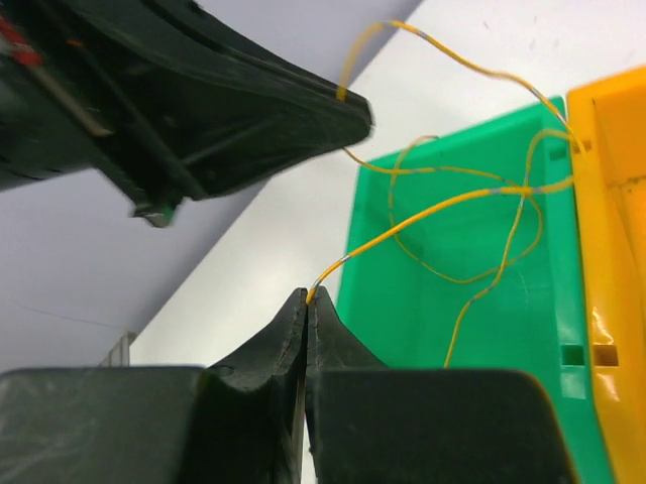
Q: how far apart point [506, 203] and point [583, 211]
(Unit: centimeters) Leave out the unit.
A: 10
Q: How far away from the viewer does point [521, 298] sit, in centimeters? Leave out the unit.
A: 23
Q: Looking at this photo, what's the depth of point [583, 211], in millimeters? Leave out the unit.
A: 156
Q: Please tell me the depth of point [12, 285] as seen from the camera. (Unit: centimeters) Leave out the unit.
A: 47
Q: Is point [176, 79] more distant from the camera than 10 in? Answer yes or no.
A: No.
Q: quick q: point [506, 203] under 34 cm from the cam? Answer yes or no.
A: Yes.
